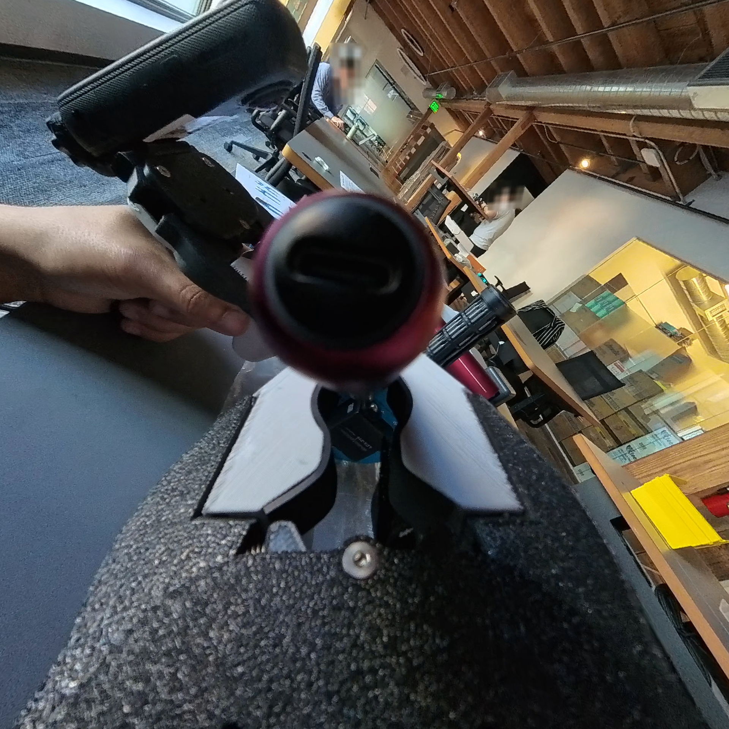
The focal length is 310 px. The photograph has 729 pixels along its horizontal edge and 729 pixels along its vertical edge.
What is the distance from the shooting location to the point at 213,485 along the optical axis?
0.068 metres

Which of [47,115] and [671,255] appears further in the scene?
[671,255]

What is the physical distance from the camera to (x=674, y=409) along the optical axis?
3293 mm

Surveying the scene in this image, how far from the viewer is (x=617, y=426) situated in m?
3.601

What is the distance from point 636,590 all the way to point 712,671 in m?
0.197

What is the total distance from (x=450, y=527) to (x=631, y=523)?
4.148ft

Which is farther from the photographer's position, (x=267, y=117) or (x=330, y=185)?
(x=267, y=117)

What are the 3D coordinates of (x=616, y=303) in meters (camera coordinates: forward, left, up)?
(4.311, -3.556, 0.859)

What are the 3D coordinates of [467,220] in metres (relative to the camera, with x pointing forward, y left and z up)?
(4.018, -1.354, 1.888)

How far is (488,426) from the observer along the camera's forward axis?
0.083 meters

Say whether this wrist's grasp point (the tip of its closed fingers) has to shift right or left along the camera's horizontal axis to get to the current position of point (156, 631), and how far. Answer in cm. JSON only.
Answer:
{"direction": "left", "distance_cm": 2.9}

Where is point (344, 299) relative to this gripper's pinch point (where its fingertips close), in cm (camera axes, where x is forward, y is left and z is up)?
(-10.4, 0.2, -0.5)

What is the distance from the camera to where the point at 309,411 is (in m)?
0.087

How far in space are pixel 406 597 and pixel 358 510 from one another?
23.6 centimetres

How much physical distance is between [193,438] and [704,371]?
483.9cm

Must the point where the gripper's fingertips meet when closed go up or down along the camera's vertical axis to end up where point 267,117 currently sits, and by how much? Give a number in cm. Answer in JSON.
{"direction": "up", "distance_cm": 192.3}

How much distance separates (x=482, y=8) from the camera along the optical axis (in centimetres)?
461.1

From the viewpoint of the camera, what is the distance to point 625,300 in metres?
4.242

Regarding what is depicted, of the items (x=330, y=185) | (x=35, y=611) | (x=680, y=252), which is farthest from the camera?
(x=680, y=252)

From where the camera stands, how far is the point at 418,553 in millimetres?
55

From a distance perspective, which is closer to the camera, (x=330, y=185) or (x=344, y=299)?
(x=344, y=299)

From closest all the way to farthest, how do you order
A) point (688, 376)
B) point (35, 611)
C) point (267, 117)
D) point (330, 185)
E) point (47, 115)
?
point (35, 611) < point (330, 185) < point (47, 115) < point (267, 117) < point (688, 376)

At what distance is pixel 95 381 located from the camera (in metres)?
0.193

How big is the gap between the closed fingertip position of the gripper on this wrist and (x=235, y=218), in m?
0.103

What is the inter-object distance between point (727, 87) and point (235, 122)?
4148 millimetres

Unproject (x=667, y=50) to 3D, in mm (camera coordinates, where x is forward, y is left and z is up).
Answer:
(3282, -3254, 3368)

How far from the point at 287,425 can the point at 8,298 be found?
232mm
